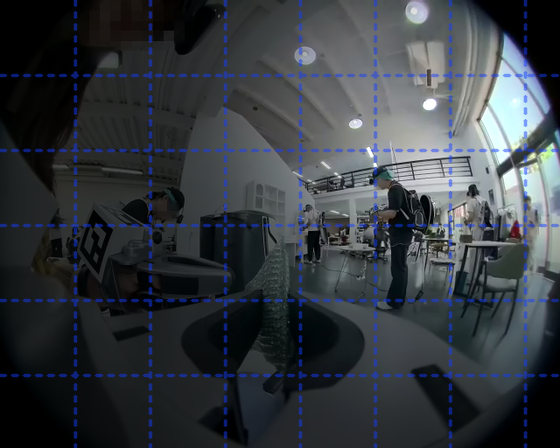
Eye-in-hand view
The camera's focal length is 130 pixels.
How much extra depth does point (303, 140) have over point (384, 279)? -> About 13.4 feet
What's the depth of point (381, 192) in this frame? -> About 13.6 feet
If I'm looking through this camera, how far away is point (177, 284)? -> About 0.3 feet
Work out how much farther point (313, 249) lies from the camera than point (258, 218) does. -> About 6.6 feet
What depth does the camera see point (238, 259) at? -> About 3.8 feet
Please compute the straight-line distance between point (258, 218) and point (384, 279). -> About 7.8 feet
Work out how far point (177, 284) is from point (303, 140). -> About 24.3 feet
